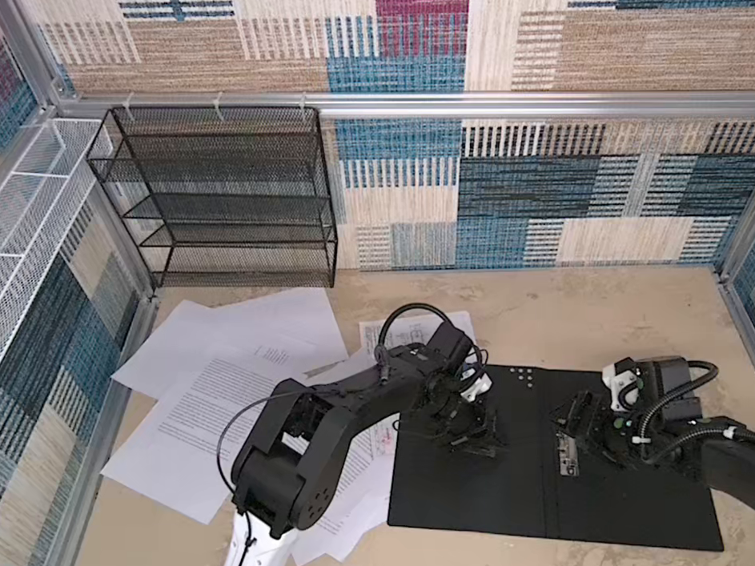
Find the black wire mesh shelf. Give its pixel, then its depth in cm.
(210, 196), 112.7 cm
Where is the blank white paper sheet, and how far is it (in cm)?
(191, 331), 115.9 cm
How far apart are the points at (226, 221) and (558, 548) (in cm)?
83.1
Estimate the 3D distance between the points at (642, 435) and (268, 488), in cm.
43.4
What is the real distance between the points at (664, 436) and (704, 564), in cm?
30.3
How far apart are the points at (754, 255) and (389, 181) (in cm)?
72.5
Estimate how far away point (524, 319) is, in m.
1.166
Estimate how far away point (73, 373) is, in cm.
101.1
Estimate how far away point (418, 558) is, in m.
0.877
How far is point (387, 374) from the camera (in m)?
0.702
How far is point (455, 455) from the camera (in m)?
0.938
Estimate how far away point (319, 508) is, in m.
0.611
